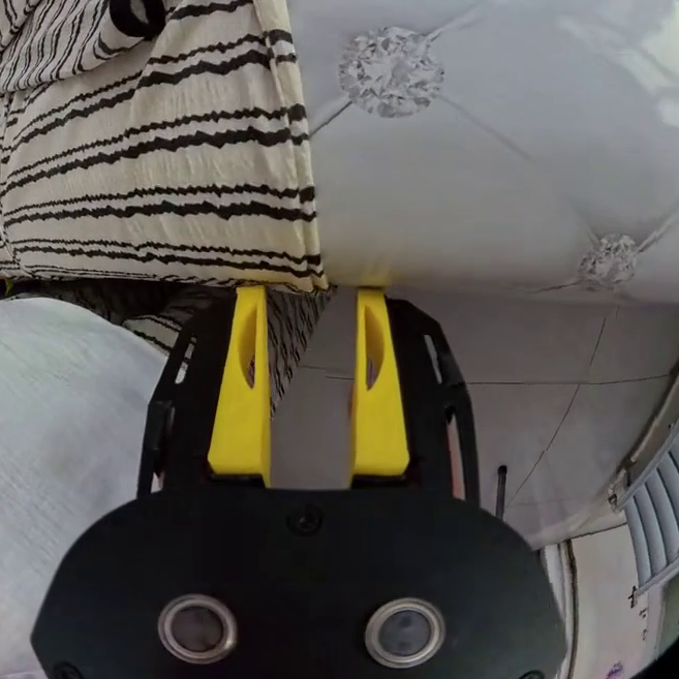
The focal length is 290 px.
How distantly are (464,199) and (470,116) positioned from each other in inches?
0.92

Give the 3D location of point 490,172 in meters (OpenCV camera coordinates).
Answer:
(0.043, -0.043, 0.065)

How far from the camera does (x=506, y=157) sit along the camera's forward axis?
62 millimetres

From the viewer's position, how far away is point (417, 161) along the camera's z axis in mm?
67

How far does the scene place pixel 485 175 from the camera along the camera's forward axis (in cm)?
6.6

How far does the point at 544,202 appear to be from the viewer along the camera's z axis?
67mm

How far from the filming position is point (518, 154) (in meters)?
0.061

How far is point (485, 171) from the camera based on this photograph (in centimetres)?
6.6

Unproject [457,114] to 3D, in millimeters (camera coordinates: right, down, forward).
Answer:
(34, -57, 59)

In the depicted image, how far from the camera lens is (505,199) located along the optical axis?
2.72 inches

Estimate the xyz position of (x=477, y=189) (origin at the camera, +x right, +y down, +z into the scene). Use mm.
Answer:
(40, -39, 69)

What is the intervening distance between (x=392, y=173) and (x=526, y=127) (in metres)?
0.042

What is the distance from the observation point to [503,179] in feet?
0.216

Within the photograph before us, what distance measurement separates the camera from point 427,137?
63 millimetres

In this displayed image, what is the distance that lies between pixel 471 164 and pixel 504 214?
0.017 m
